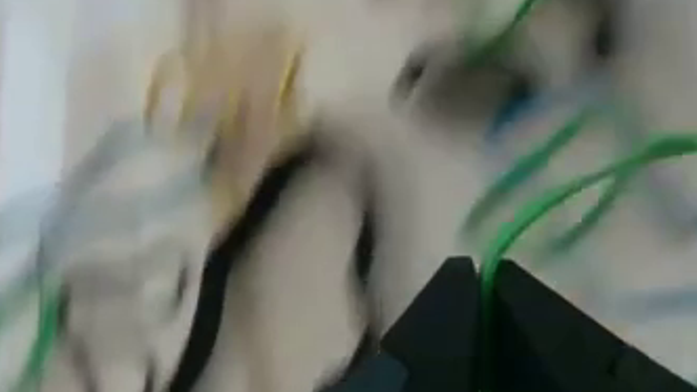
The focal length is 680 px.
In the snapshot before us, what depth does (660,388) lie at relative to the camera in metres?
0.06

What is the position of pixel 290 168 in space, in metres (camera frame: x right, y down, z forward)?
(-0.024, -0.012, 0.296)

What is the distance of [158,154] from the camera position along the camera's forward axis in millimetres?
332

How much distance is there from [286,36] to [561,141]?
146 mm

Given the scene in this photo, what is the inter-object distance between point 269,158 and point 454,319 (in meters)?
0.23

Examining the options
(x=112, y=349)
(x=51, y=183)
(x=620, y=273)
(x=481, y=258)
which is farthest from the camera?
(x=51, y=183)

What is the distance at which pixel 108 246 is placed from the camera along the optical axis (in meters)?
0.32

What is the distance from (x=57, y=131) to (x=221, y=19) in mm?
104

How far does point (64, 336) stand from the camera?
0.31 metres

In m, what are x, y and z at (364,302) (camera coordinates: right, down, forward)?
(0.007, 0.040, 0.259)

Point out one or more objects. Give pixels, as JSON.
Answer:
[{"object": "green rubber band", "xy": [664, 240]}]

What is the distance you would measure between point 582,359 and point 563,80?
20.8 cm

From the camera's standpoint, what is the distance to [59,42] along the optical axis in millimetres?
397

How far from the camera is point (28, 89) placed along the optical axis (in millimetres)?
392

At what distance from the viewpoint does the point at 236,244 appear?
0.29m

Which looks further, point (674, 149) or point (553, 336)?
point (674, 149)

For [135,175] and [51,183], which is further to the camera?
[51,183]

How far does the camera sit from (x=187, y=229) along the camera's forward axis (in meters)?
0.31
